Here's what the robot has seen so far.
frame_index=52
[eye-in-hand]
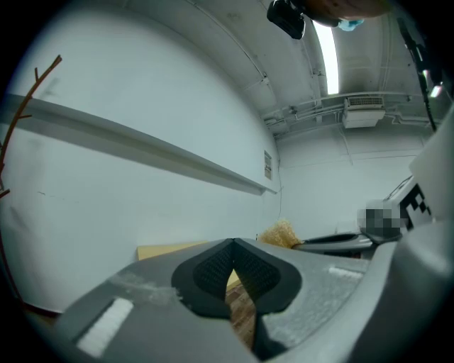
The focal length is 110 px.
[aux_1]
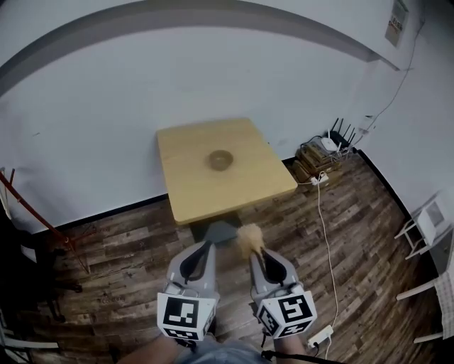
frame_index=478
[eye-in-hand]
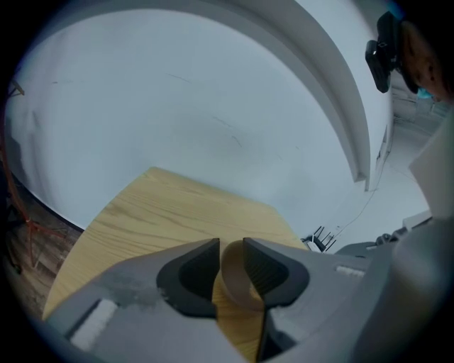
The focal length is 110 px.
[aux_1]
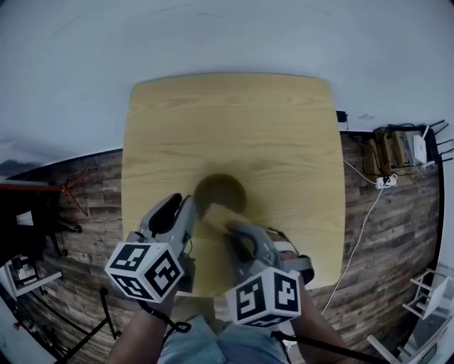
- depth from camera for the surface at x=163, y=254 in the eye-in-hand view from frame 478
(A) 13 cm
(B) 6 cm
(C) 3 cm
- (B) 6 cm
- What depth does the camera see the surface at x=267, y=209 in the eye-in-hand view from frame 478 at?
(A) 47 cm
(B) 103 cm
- (A) 47 cm
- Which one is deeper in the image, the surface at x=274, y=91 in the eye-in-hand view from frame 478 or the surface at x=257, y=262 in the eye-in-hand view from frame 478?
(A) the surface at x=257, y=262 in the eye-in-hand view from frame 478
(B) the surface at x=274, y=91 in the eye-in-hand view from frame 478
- (B) the surface at x=274, y=91 in the eye-in-hand view from frame 478
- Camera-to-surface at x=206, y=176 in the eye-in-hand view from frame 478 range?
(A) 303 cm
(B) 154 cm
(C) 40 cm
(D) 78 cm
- (C) 40 cm
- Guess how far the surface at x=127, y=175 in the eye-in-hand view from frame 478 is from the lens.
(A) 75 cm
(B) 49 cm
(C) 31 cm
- (C) 31 cm
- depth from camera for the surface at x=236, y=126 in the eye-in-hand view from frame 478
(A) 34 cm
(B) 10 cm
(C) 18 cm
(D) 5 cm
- (A) 34 cm
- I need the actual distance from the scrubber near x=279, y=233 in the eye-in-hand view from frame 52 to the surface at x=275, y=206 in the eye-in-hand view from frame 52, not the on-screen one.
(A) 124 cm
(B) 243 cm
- (B) 243 cm
